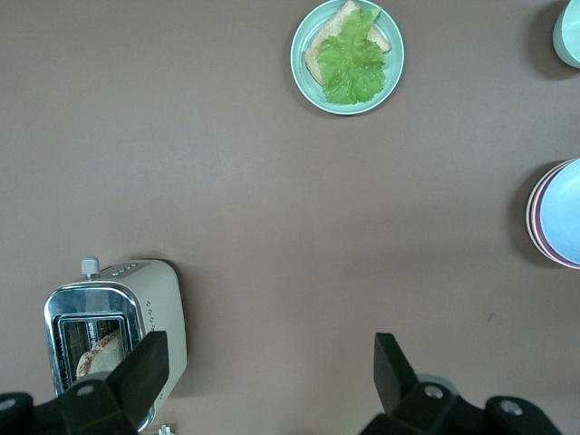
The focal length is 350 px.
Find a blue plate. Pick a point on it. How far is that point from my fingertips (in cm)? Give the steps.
Where the fingertips would meet: at (270, 354), depth: about 16.4 cm
Blue plate: at (564, 213), depth: about 62.3 cm
Ahead = object depth - fingertip depth = 62.3 - 16.4 = 45.9 cm
Right of the fingertips: about 49.6 cm
Down from the fingertips: about -7.7 cm
Straight-line distance = sqrt(ahead^2 + right^2 + down^2) = sqrt(45.9^2 + 49.6^2 + (-7.7)^2) = 68.0 cm
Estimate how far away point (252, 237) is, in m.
0.68
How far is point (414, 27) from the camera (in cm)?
62.5
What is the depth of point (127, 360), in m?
0.12
